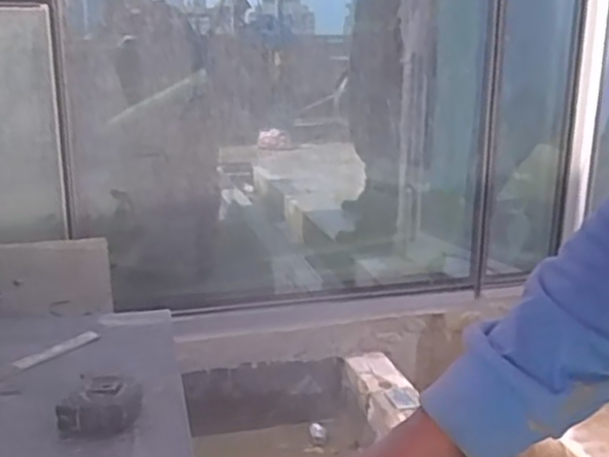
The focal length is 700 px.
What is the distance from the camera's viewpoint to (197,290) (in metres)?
2.105

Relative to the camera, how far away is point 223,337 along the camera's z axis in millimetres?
2141

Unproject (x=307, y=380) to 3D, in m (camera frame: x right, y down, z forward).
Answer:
(0.010, 0.490, 2.253)

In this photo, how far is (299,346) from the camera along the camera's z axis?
87.50 inches

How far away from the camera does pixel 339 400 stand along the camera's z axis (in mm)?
2278

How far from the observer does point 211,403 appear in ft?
7.100

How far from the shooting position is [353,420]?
220.7cm

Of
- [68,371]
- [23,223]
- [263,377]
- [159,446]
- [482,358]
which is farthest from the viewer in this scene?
[263,377]

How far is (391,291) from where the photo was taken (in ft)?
7.502

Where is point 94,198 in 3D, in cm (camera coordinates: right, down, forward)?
(-60.5, -8.6, 199.8)

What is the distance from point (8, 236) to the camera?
1927 mm

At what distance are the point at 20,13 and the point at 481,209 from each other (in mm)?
1541

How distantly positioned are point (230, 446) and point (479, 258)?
103.0cm

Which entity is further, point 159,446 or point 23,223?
point 23,223

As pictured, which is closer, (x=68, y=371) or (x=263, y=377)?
(x=68, y=371)

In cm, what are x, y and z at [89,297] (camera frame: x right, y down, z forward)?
(-45.8, 14.7, 147.6)

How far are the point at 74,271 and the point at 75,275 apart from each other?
26mm

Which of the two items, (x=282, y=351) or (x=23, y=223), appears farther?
(x=282, y=351)

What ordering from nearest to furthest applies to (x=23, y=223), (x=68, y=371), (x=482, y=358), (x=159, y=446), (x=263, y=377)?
(x=482, y=358) → (x=159, y=446) → (x=68, y=371) → (x=23, y=223) → (x=263, y=377)

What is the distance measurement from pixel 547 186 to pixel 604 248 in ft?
6.872

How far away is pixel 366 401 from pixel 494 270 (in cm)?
66.3

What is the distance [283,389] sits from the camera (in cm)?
222.5

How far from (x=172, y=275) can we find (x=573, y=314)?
1.767 m
